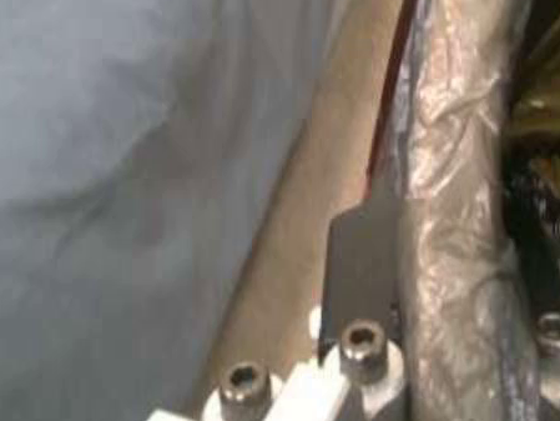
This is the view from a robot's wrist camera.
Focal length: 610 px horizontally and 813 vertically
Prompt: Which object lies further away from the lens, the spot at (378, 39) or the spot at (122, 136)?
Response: the spot at (378, 39)

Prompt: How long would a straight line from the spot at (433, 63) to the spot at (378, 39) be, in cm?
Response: 78 centimeters

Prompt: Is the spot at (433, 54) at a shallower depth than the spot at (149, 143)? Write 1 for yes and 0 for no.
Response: 1

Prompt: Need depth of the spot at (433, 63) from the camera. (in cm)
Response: 11 centimeters

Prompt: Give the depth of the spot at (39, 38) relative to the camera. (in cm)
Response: 42 centimeters

